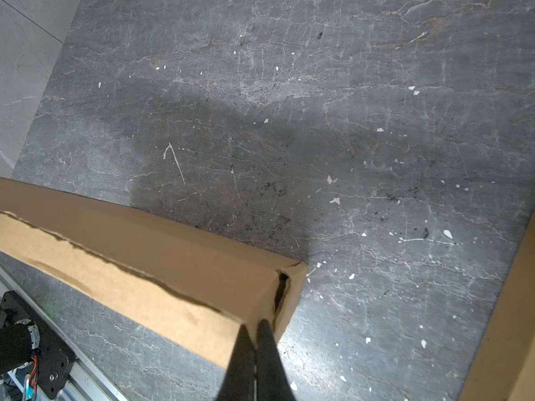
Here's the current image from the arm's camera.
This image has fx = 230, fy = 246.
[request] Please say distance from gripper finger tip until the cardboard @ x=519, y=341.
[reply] 9.0 inches from the fingertips.
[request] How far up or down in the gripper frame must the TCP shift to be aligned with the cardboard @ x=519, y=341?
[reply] You'd move 3.3 inches down.
